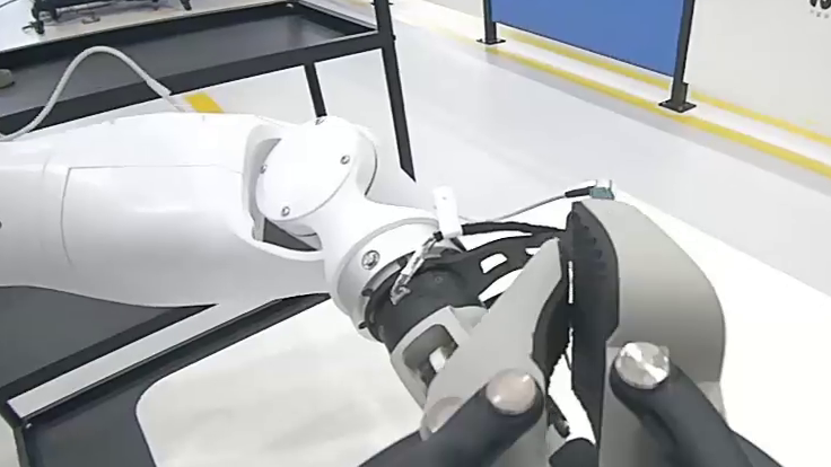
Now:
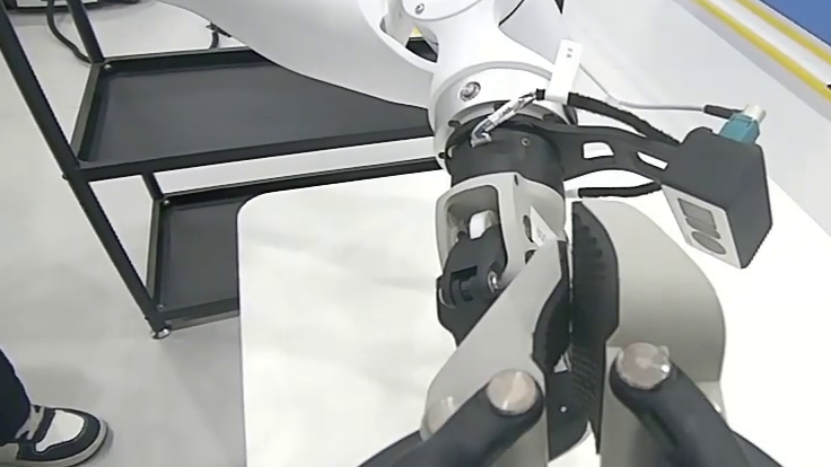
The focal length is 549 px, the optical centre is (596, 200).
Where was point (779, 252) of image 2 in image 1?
hidden
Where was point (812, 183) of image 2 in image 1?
[679, 191]
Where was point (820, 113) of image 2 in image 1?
[660, 129]
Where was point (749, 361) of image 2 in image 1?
hidden
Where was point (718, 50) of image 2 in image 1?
[557, 99]
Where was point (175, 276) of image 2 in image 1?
out of view
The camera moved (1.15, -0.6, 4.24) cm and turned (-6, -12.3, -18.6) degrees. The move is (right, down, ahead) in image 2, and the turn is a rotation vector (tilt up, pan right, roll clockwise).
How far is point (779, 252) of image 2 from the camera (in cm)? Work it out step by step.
Same point in image 1: hidden, so can't triangulate
Depth by eye ≈ 57.8 cm
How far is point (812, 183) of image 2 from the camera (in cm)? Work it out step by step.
Same point in image 1: (679, 191)
Lens distortion: small
Corrected for the turn = (679, 191) rotated by (6, 12.3, 18.6) degrees = (812, 180)
Disparity in y = 180 − 183 = -3 px, too small to triangulate
Depth by eye ≈ 164.0 cm
